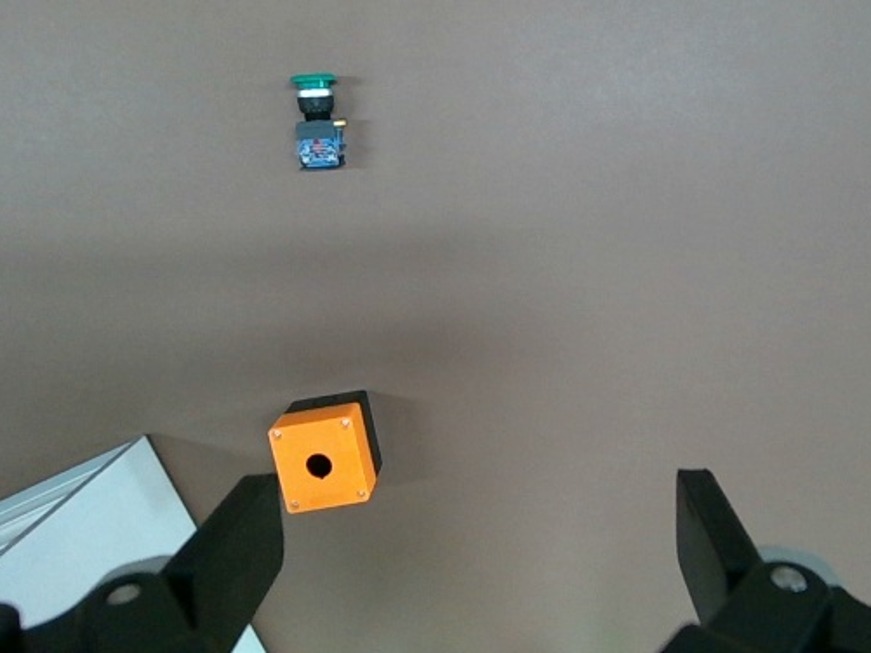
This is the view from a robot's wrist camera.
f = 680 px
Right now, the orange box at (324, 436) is 44.5 centimeters from the gripper tips.
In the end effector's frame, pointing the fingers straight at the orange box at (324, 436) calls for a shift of 15.4 centimeters left and 15.3 centimeters down.
